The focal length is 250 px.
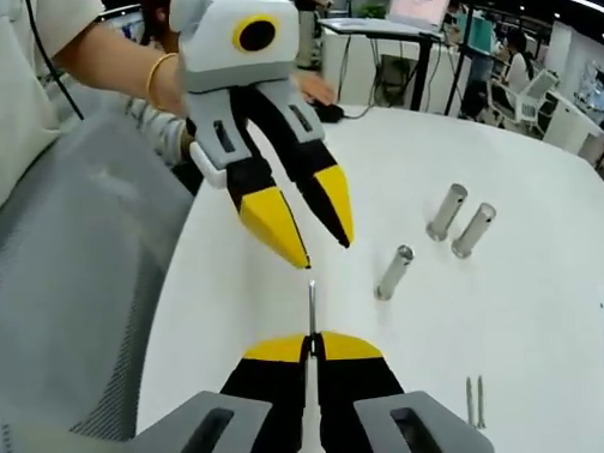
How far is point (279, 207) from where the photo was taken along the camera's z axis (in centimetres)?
13.0

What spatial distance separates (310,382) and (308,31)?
12.289ft

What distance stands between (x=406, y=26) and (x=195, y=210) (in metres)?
0.630

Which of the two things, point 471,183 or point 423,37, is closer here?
point 471,183

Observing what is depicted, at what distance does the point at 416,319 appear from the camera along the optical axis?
7.60 inches

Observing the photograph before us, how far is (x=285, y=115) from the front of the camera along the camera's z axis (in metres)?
0.155

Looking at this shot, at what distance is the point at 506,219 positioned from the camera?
0.266m

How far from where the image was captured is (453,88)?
4.639 feet

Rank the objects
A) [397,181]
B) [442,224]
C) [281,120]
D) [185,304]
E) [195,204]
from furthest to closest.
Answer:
[397,181] → [195,204] → [442,224] → [185,304] → [281,120]

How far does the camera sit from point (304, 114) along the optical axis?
16.0 cm

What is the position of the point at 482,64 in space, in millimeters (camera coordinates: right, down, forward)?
(1415, -1269, 1298)

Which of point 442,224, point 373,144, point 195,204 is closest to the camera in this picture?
point 442,224

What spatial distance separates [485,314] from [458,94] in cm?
203.0

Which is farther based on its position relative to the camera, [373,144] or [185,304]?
[373,144]

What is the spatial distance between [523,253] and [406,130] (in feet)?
0.944

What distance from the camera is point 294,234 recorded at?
13.0 centimetres

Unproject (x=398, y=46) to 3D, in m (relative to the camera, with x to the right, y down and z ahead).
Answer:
(0.688, -1.289, 1.381)

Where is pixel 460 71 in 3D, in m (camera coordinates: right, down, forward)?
(1.147, -1.117, 1.310)

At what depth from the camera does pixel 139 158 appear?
0.228 m

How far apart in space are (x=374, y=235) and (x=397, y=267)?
3.40 inches

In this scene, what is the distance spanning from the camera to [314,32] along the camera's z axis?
109.57 inches

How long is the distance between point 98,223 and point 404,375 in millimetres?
293
